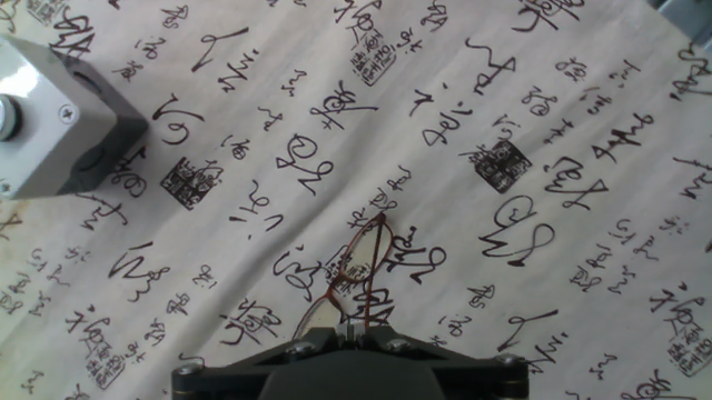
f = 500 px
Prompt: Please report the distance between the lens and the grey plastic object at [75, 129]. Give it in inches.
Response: Around 11.8 in.

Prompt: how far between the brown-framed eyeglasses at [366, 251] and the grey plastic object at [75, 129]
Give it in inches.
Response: Around 8.0 in.

